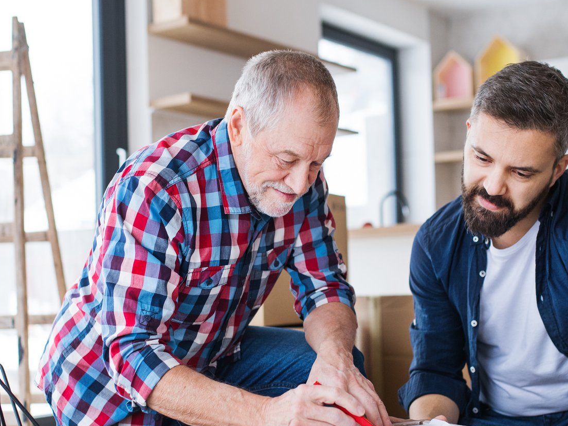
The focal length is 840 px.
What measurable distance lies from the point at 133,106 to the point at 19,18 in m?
0.55

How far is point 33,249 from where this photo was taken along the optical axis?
3.20 meters

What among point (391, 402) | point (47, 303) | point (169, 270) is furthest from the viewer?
point (47, 303)

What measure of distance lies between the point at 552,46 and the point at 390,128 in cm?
117

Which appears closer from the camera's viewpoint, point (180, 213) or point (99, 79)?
point (180, 213)

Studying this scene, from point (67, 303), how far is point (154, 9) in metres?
2.18

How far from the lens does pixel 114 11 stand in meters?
3.52

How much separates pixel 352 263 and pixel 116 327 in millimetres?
2416

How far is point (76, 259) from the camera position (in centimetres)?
338

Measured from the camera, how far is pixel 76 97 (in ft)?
11.1

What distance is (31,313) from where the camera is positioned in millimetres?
3165

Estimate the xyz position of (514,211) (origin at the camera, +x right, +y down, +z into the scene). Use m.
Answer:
(0.39, 0.00, 1.43)

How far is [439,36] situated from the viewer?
584 centimetres

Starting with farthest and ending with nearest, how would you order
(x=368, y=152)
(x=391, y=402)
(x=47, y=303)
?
(x=368, y=152) > (x=47, y=303) > (x=391, y=402)

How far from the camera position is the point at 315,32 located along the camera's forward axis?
4.46 metres

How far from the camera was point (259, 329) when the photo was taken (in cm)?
180

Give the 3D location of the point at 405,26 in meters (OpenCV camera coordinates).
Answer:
(0.77, -1.18, 5.43)

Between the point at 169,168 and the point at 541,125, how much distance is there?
2.01ft

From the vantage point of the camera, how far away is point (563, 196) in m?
1.47

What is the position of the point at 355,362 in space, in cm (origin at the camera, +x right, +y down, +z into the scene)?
(14, 29, 163)

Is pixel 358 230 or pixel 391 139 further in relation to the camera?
pixel 391 139

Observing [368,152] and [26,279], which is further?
[368,152]

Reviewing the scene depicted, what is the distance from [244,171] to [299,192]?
115 mm
